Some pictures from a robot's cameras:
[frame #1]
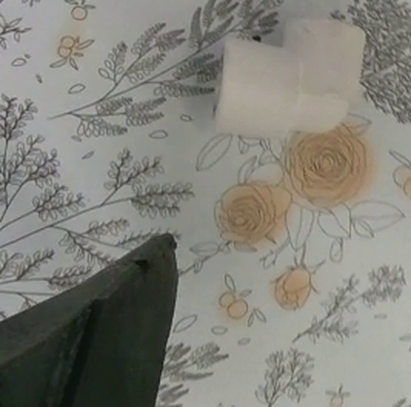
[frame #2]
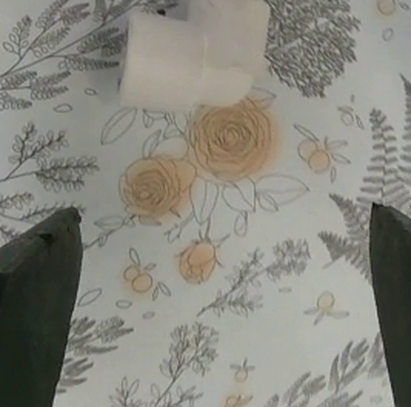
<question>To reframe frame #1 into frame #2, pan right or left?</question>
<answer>Right</answer>
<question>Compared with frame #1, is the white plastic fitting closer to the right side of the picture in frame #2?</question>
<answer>No</answer>
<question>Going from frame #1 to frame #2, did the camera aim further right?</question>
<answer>Yes</answer>
